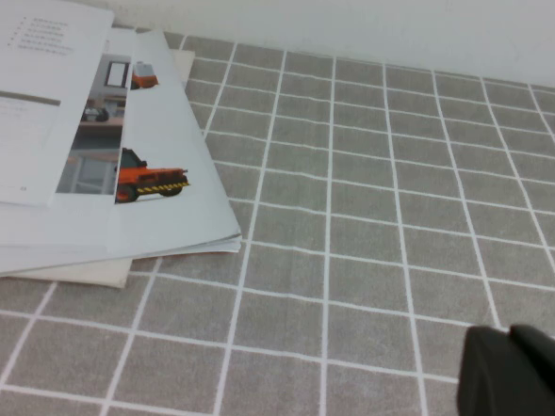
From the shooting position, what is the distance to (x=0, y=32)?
0.474m

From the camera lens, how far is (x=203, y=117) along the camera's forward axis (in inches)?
17.93

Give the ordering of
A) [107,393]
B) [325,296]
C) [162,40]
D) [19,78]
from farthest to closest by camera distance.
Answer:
[162,40] → [19,78] → [325,296] → [107,393]

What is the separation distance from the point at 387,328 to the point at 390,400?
0.149 feet

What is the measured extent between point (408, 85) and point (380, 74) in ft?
0.096

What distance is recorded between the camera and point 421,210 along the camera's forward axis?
40.8 cm

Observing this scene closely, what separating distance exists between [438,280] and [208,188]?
0.158m

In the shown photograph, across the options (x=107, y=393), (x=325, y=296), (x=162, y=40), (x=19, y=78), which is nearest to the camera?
(x=107, y=393)

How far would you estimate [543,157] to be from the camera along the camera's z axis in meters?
0.489

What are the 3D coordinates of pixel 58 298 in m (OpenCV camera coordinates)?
(-0.114, 0.048, 0.300)

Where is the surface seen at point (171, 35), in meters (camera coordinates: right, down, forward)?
(-0.103, -0.167, 0.556)

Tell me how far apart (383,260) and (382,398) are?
10.0 cm

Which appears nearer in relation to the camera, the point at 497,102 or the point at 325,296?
the point at 325,296

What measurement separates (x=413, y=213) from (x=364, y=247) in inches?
2.26

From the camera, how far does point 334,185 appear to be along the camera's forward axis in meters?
0.414

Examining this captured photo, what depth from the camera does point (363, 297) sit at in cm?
33.6

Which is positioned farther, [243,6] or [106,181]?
[243,6]

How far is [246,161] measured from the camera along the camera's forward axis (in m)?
0.419

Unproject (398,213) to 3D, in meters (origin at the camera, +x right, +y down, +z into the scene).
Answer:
(0.085, 0.004, 0.402)

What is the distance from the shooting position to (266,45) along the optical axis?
1.885 ft

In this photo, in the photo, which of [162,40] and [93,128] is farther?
[162,40]

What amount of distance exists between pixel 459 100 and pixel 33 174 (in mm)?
383

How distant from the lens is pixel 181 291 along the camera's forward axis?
1.038ft
